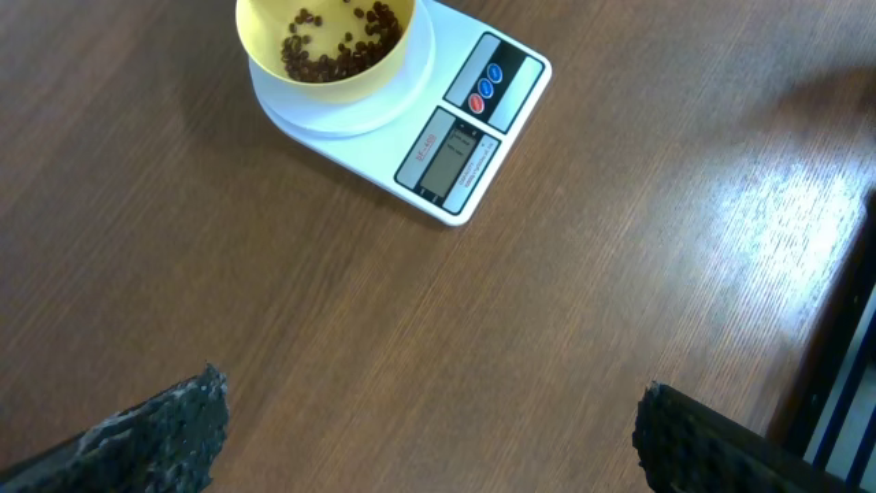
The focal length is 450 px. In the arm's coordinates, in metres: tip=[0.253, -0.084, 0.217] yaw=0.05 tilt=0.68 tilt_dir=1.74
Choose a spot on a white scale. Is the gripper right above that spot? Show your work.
White scale: pixel (424, 137)
Where the gripper would land: (466, 364)
Gap right in the image ≈ -0.029 m
Gap up in the image ≈ 0.164 m
Image right, in the arm's axes = (cos(yaw), sin(yaw)) = (cos(0.05), sin(0.05)) = (0.999, 0.050)
Image up, in the arm's axes = (-sin(yaw), cos(yaw)) = (-0.050, 0.999)
Move = gap right × image right + gap up × image up = -0.029 × (0.999, 0.050) + 0.164 × (-0.050, 0.999) = (-0.037, 0.162) m
Goal = tip + move = (0.253, -0.084) + (-0.037, 0.162) = (0.216, 0.078) m
Length of the move = √((-0.037)² + 0.162²) = 0.166 m
Lined up (within 0.02 m)? 0.166 ≥ 0.02, so no
